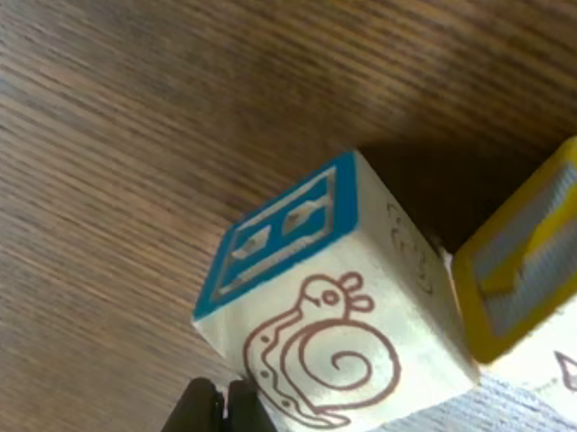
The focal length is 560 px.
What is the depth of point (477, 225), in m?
0.10
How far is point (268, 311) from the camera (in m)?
0.08
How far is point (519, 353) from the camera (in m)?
0.07
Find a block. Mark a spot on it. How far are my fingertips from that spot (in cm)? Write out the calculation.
Where the fingertips would meet: pixel (216, 408), depth ≈ 9.5 cm
Block: pixel (323, 315), depth ≈ 7.8 cm
Ahead = object depth - fingertip depth = 7.8 - 9.5 = -1.7 cm
Right of the fingertips ≈ 1.5 cm
Down from the fingertips ≈ -1.9 cm
Straight-line distance = √(ahead² + right² + down²) = √((-1.7)² + 1.5² + (-1.9)²) = 3.0 cm
